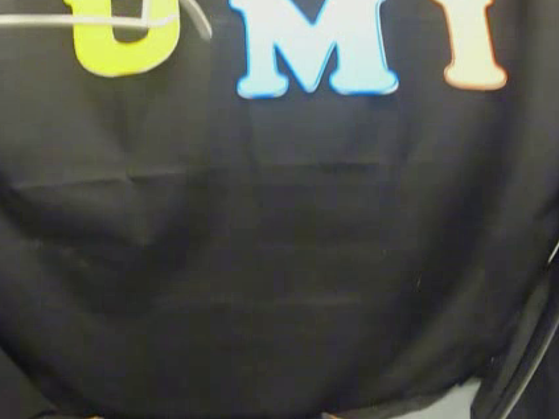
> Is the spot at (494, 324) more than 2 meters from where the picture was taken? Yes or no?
No.
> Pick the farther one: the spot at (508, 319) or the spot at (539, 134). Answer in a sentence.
Between the spot at (508, 319) and the spot at (539, 134), the greater distance from the camera belongs to the spot at (508, 319).
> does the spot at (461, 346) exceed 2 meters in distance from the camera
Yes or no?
No.
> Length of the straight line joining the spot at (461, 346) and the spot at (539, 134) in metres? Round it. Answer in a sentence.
Taking depth into account, the spot at (461, 346) and the spot at (539, 134) are 0.73 meters apart.
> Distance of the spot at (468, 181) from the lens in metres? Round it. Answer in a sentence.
The spot at (468, 181) has a depth from the camera of 0.95 meters.
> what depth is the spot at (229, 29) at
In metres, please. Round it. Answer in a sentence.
The distance between the lens and the spot at (229, 29) is 0.84 meters.
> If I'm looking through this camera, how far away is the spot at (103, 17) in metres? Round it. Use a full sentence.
The distance from the camera to the spot at (103, 17) comes out to 0.79 meters.
